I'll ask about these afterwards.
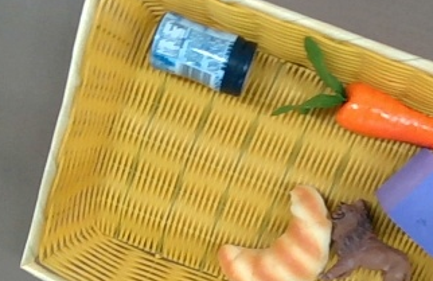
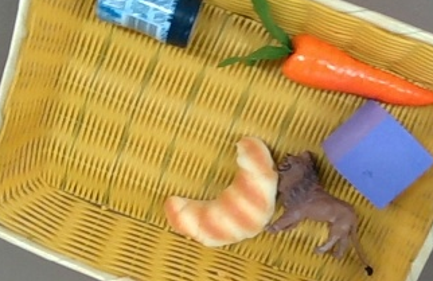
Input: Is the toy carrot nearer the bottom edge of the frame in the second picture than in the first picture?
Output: no
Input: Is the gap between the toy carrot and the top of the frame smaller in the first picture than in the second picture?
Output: no
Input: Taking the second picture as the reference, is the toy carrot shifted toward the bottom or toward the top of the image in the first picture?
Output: toward the bottom
